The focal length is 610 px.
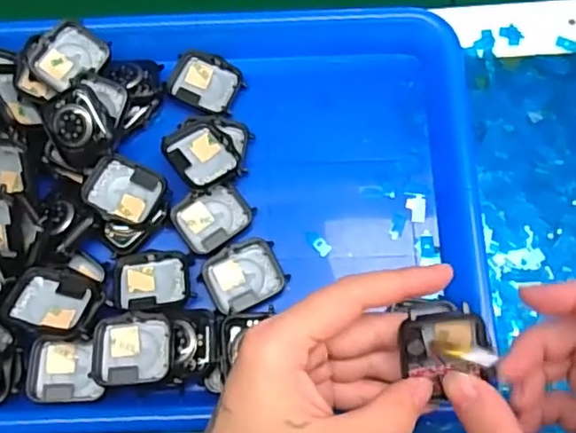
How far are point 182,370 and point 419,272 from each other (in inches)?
5.73

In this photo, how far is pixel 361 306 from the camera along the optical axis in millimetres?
253

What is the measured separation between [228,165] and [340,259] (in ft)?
0.29

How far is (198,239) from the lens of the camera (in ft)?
1.21

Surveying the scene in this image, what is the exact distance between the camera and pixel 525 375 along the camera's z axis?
0.28 m

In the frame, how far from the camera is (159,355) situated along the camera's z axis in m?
0.33

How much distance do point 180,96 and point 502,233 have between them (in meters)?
0.22

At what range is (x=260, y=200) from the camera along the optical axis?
38.0 centimetres

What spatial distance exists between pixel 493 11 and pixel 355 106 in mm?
123

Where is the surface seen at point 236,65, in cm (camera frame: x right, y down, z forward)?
(-3.4, -9.8, 39.8)

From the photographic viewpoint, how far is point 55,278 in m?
0.35

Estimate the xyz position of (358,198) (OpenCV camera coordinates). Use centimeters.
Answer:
(4.4, -1.1, 38.2)

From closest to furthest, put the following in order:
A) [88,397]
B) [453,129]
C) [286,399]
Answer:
1. [286,399]
2. [88,397]
3. [453,129]

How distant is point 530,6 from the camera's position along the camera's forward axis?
41.9cm

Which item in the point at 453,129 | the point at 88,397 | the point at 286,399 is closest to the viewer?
the point at 286,399

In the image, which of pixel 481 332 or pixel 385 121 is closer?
pixel 481 332

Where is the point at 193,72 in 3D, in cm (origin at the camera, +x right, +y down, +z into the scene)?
(-6.1, -9.4, 39.9)

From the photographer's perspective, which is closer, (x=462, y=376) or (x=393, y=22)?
(x=462, y=376)

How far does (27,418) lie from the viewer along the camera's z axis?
333 millimetres

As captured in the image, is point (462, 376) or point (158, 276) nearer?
point (462, 376)

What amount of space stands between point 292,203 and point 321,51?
101 mm

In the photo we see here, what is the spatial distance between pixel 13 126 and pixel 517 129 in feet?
1.02

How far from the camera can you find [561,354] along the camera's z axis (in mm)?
272
